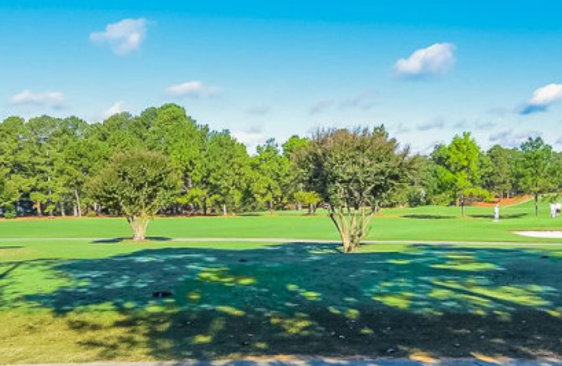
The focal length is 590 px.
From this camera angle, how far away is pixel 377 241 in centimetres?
3300

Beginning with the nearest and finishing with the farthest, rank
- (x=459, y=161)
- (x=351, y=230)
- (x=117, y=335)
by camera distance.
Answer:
(x=117, y=335)
(x=351, y=230)
(x=459, y=161)

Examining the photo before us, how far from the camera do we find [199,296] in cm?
1119

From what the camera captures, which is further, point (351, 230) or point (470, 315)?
point (351, 230)

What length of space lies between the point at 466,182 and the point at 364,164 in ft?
142

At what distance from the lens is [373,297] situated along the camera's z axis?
10.7 meters

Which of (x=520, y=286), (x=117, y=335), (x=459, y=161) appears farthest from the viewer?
(x=459, y=161)

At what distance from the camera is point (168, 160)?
1286 inches

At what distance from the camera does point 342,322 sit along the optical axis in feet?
29.7

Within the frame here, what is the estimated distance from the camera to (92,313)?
10109 millimetres

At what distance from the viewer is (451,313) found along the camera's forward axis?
9.43 m

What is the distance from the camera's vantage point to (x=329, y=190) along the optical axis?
21.5m

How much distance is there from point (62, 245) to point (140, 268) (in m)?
16.1

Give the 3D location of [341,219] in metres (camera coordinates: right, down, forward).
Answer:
(2.28, 1.37, 22.11)

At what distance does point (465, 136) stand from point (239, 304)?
183ft

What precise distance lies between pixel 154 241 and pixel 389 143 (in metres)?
15.8

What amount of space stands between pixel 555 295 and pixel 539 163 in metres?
52.0

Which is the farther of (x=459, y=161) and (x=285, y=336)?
(x=459, y=161)

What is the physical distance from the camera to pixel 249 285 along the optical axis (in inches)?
480

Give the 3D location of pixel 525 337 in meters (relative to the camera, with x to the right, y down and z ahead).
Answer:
(3.32, 2.09, 7.94)

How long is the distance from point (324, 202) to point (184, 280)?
11226 millimetres

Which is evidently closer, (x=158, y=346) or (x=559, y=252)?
(x=158, y=346)

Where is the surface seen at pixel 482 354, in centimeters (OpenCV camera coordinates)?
(251, 212, 729)
